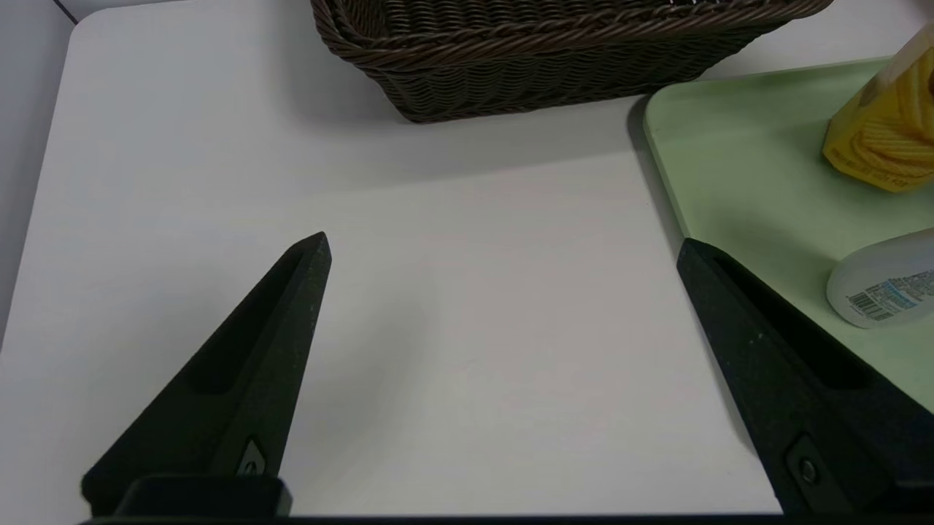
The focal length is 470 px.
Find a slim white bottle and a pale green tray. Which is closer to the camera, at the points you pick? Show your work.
Slim white bottle: pixel (880, 285), depth ~ 25.3 cm
Pale green tray: pixel (763, 201), depth ~ 31.8 cm
Depths: 25.3 < 31.8
Closer to the camera: slim white bottle
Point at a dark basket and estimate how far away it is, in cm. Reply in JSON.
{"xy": [462, 57], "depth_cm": 24.4}
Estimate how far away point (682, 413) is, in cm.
26.6
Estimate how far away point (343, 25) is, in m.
0.247
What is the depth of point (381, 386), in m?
0.273
